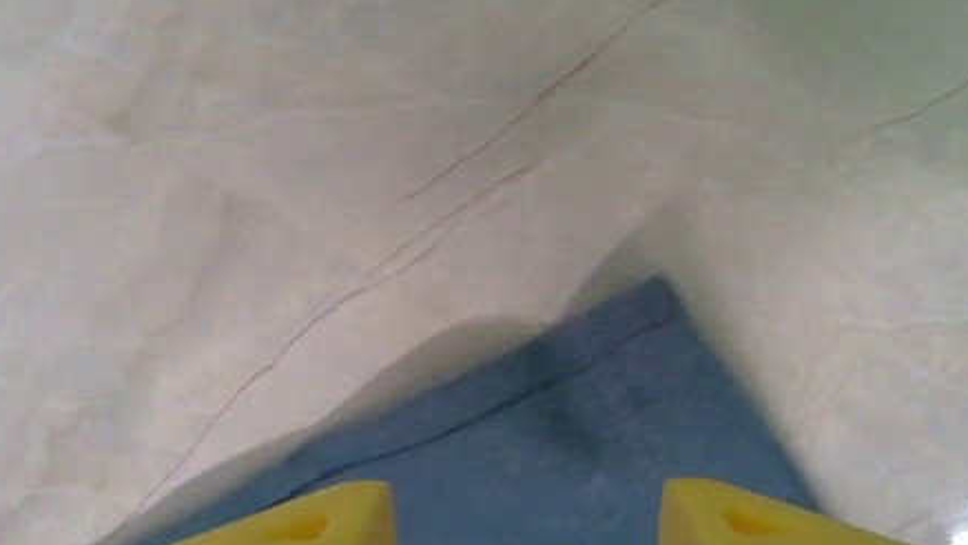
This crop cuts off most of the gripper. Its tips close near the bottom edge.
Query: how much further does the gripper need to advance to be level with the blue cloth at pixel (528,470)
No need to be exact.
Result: About 0.03 m, forward only.
